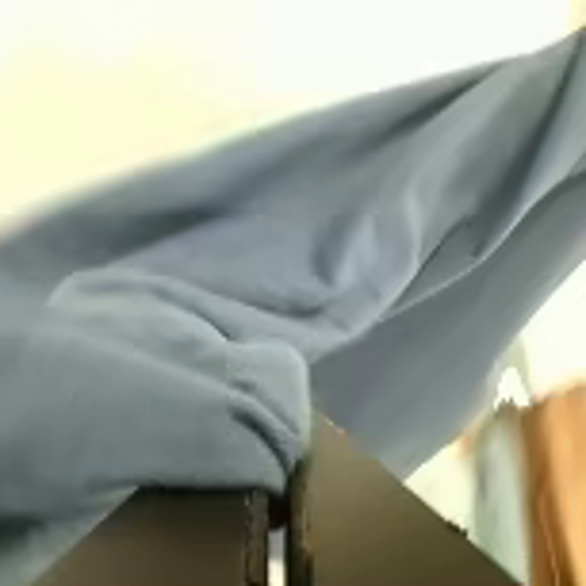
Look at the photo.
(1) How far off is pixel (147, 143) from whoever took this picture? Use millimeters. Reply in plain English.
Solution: I'd say 509 mm.
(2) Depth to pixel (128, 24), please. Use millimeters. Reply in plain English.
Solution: Estimated at 506 mm.
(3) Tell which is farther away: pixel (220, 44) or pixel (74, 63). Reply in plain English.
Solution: My answer is pixel (220, 44).
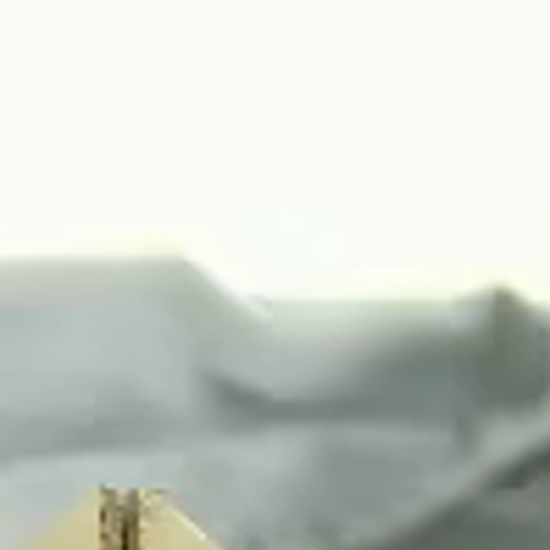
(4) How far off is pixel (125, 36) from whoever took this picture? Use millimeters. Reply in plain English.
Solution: I'd say 340 mm.
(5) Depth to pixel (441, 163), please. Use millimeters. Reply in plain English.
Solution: Estimated at 451 mm.
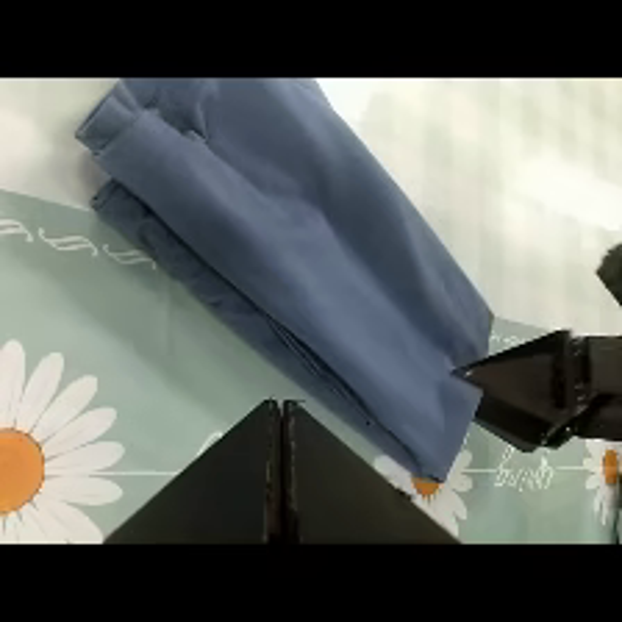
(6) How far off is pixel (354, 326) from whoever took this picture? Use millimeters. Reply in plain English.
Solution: I'd say 446 mm.
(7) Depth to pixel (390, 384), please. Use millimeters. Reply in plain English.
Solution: Estimated at 462 mm.
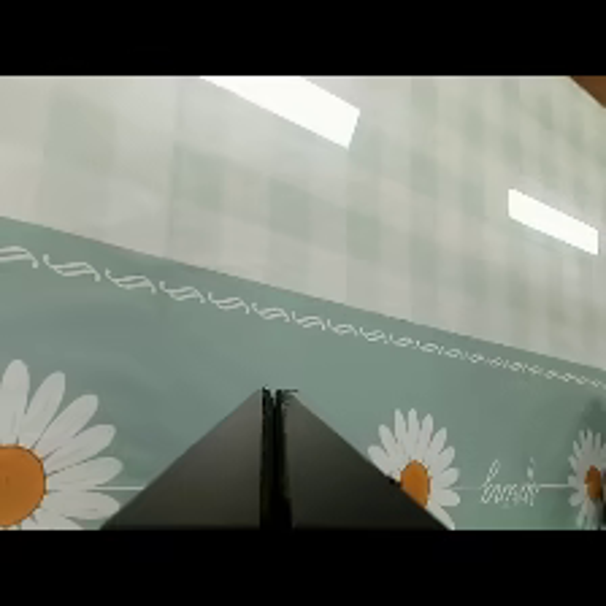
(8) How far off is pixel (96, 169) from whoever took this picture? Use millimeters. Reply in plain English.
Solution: I'd say 363 mm.
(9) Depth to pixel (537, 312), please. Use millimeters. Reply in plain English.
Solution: Estimated at 680 mm.
